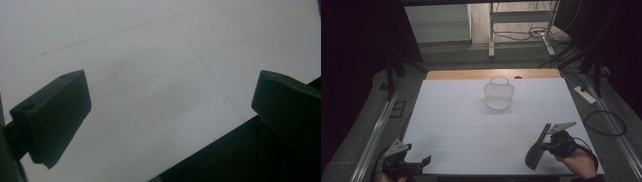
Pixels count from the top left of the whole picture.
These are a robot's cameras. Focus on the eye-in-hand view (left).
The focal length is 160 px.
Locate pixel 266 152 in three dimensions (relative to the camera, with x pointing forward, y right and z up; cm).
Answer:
(20.1, 13.0, -7.6)

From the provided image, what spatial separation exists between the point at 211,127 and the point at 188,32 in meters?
0.16

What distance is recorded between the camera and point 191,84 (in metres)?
0.23

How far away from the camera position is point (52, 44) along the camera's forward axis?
0.738 feet

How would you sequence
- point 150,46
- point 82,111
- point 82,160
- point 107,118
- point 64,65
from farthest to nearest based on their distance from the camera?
1. point 150,46
2. point 64,65
3. point 107,118
4. point 82,160
5. point 82,111

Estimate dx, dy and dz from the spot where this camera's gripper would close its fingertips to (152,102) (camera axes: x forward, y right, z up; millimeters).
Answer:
(100, -15, -19)

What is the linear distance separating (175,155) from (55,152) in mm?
142

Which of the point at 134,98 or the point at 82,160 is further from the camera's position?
the point at 134,98

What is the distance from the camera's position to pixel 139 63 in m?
0.23

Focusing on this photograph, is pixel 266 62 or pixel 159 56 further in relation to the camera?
pixel 266 62

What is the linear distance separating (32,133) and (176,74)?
19.1cm

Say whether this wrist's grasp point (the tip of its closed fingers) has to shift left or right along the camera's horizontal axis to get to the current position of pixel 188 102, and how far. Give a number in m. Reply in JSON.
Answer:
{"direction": "right", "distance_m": 0.032}

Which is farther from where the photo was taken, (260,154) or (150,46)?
(150,46)

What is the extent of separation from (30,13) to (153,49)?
19.0 cm

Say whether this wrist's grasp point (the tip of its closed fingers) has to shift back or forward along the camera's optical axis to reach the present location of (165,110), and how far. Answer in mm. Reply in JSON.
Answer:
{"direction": "forward", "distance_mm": 98}

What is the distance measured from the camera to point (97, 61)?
8.78 inches

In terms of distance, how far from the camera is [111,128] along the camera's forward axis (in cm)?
18.8

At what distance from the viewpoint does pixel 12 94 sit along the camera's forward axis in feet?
0.62

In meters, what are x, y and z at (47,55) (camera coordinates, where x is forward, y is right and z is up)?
(0.216, -0.150, 0.047)

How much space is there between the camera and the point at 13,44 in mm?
217

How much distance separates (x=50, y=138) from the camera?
61 mm

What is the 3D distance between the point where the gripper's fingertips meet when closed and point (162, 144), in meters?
0.10

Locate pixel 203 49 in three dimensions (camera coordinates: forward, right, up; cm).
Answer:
(25.6, 6.6, 6.4)

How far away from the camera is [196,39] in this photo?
0.26 m

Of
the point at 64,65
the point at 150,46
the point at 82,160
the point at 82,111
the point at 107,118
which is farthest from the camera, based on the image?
the point at 150,46

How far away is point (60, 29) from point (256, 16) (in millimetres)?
335

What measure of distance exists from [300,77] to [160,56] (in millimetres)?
223
